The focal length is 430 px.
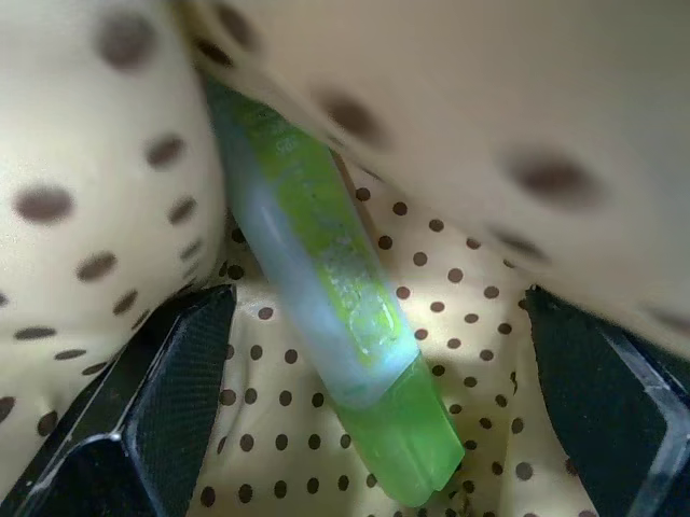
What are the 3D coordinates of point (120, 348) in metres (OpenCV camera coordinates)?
(-0.037, 0.015, 0.071)

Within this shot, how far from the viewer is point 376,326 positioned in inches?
3.89

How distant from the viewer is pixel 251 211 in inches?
3.62

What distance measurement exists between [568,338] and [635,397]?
0.062 ft

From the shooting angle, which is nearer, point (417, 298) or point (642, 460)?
point (642, 460)

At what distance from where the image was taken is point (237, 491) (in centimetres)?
10.7

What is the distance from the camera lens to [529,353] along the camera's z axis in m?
0.112

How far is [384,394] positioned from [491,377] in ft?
0.117

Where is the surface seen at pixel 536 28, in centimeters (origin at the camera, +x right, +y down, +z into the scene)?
(2.0, -2.3, 4.2)

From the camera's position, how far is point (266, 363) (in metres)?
0.114

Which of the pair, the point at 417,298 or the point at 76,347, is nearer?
the point at 76,347

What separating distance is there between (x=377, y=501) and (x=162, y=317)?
7.9 cm

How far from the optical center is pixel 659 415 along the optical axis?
5.7 cm

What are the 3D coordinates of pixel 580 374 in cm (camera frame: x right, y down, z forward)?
(4.3, 2.1, 7.6)

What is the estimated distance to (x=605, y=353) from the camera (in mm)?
69

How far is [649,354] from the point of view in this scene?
0.065m

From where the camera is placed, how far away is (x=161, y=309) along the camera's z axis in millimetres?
77

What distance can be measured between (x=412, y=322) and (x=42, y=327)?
8.6 centimetres

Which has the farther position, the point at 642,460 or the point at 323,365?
the point at 323,365

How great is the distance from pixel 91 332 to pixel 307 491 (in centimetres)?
7.4
